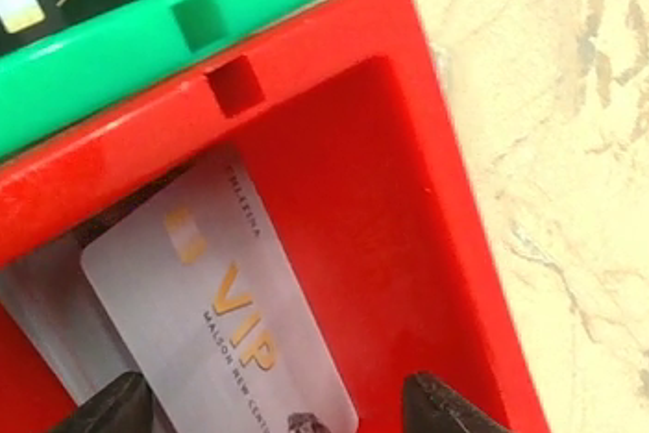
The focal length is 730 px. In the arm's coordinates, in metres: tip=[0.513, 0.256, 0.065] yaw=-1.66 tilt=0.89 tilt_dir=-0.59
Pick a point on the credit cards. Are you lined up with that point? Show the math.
Credit cards: pixel (211, 341)
Where the gripper would land if it went straight down: (236, 369)
Gap right in the image ≈ -0.006 m
Gap up in the image ≈ 0.008 m
Image right, in the arm's axes = (cos(yaw), sin(yaw)) = (cos(-1.66), sin(-1.66)) = (-0.089, -0.996)
Image up, in the arm's axes = (-sin(yaw), cos(yaw)) = (0.996, -0.089)
Move = gap right × image right + gap up × image up = -0.006 × (-0.089, -0.996) + 0.008 × (0.996, -0.089) = (0.009, 0.005) m
Target = tip + move = (0.513, 0.256) + (0.009, 0.005) = (0.522, 0.261) m
Length of the move = √(0.009² + 0.005²) = 0.010 m
Lined up (within 0.02 m)? 0.010 < 0.02, so yes
